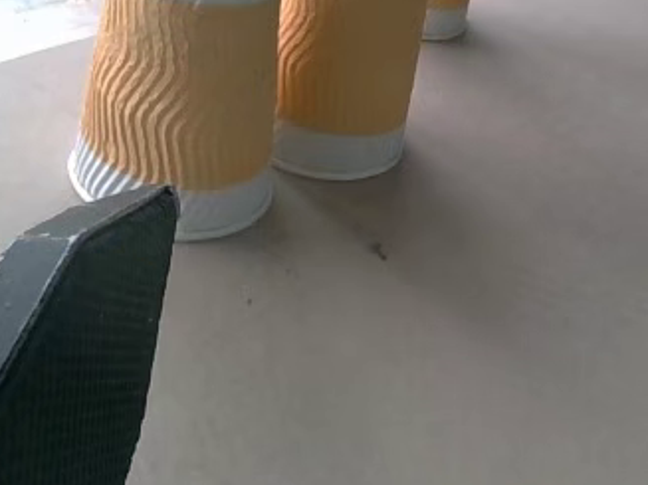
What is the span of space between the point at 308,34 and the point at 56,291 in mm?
230

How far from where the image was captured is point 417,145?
0.341m

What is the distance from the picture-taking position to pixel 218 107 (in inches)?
9.59

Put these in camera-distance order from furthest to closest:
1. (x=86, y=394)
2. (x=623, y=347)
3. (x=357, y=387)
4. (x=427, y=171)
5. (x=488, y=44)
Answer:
(x=488, y=44) > (x=427, y=171) > (x=623, y=347) > (x=357, y=387) > (x=86, y=394)

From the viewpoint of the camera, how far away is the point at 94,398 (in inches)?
3.04

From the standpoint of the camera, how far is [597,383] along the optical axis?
24.9 cm

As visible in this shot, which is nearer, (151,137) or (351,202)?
(151,137)

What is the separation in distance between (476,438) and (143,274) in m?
0.156

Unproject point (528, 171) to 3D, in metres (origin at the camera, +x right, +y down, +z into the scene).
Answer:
(0.092, -0.032, 0.342)

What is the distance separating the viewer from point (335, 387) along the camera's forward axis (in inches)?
8.99

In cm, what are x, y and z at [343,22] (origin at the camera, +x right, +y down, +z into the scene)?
(0.8, -8.1, 28.3)

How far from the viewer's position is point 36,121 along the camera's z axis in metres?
0.298

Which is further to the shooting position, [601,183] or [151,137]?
[601,183]

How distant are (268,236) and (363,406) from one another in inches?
2.94

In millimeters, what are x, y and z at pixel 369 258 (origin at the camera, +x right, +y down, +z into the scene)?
(17, 5, 275)

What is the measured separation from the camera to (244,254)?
26.4 cm

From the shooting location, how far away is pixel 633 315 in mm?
278

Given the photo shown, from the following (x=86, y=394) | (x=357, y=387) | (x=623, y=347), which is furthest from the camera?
(x=623, y=347)

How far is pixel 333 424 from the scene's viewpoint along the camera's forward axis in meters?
0.218

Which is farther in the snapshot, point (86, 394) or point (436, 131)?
point (436, 131)

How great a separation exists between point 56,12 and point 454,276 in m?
0.230

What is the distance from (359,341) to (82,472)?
172 millimetres

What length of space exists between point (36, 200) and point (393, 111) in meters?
0.137
